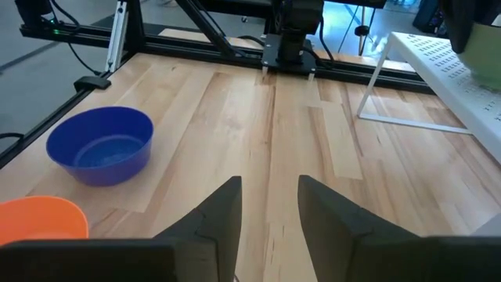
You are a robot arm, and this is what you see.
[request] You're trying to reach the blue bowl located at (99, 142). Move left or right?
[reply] left
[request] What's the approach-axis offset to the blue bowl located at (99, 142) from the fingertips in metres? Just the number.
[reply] 0.24
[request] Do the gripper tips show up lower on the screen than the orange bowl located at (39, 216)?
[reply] no
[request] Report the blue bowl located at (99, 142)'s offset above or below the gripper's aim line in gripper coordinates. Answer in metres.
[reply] down 0.07
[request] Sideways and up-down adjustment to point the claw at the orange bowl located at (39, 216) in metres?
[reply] left 0.21 and down 0.10
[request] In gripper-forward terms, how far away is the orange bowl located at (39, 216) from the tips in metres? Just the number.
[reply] 0.11
